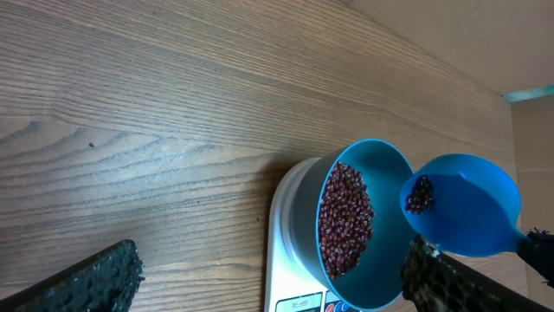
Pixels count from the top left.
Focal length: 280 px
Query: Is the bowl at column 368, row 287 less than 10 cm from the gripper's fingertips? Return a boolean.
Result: False
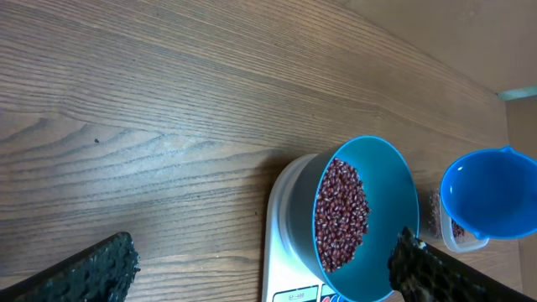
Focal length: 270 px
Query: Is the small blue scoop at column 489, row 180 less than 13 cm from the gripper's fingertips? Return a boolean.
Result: False
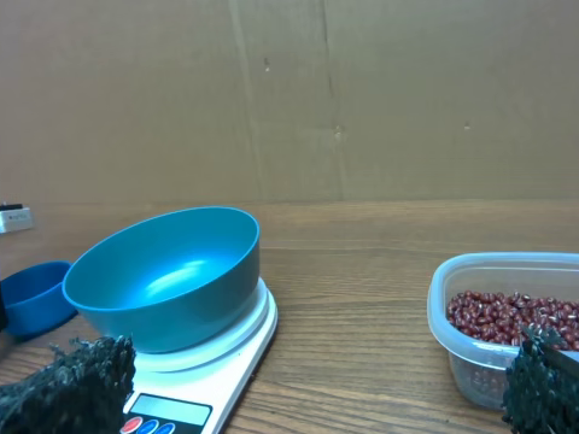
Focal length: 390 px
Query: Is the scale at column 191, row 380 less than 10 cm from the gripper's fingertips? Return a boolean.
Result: False
